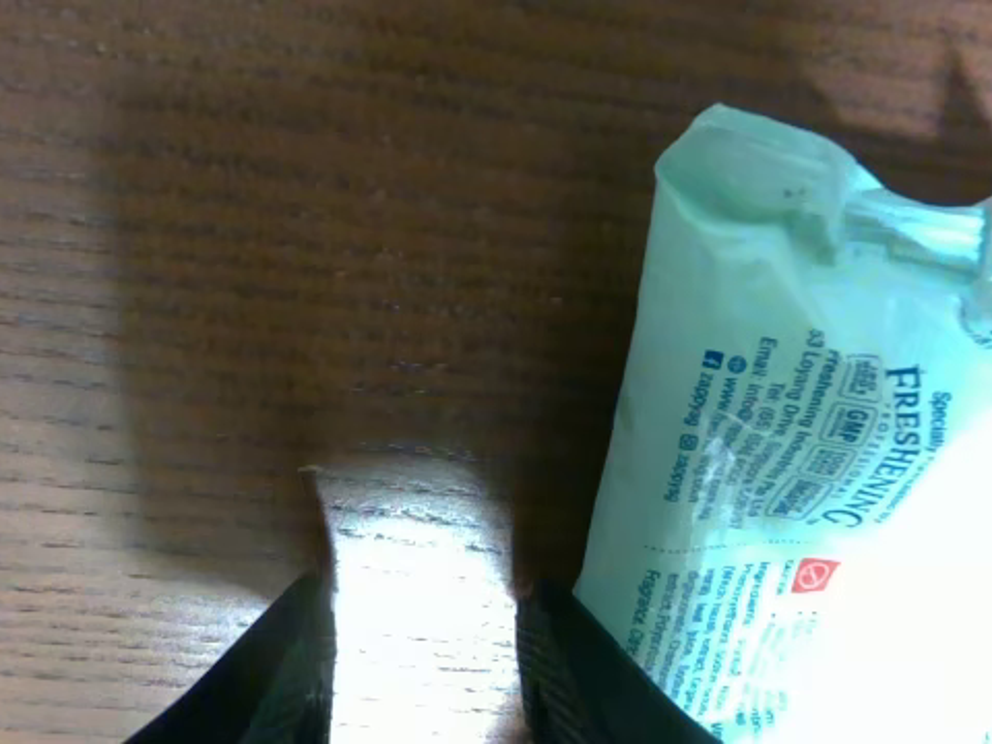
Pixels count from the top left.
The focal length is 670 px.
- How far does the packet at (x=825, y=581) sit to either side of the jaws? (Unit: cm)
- Roughly 5.7 cm right.
